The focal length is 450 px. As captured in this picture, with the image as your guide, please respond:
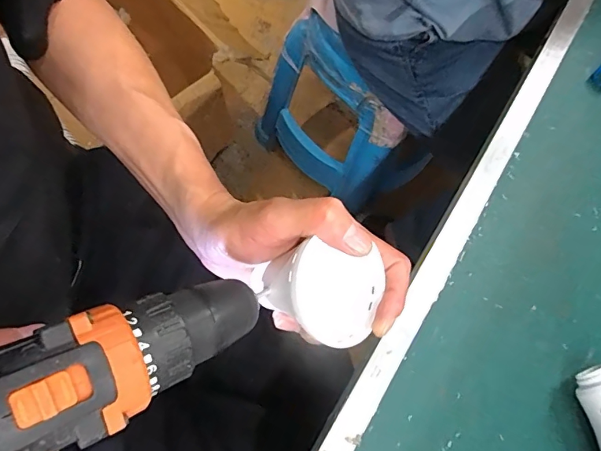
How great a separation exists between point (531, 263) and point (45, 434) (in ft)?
1.125

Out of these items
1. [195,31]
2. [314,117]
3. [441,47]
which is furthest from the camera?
[314,117]

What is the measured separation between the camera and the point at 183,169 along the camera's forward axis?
29.4 cm

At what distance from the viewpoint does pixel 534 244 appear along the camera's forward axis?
0.368 meters

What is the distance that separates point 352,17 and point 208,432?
524 millimetres

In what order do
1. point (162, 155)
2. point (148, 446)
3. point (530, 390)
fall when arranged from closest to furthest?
point (162, 155)
point (530, 390)
point (148, 446)

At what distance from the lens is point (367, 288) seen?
0.270 m

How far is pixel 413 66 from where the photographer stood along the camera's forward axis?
1.939 feet

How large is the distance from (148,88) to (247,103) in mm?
926

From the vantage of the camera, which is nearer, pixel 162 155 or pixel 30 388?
pixel 30 388

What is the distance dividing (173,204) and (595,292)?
0.329m

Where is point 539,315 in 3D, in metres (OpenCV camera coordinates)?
(0.182, 0.069, 0.350)

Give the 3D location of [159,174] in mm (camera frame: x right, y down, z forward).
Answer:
(-95, -34, 301)

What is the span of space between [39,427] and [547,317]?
1.115 feet

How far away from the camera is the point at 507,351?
0.339 m

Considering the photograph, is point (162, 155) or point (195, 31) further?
point (195, 31)

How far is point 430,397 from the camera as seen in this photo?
32.0 cm

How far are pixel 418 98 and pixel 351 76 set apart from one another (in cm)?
17.8

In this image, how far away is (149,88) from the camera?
32.3 cm

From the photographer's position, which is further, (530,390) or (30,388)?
(530,390)

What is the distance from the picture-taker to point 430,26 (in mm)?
533

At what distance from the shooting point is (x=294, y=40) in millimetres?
838

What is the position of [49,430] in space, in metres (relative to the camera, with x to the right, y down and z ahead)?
(-0.099, 0.081, 0.175)
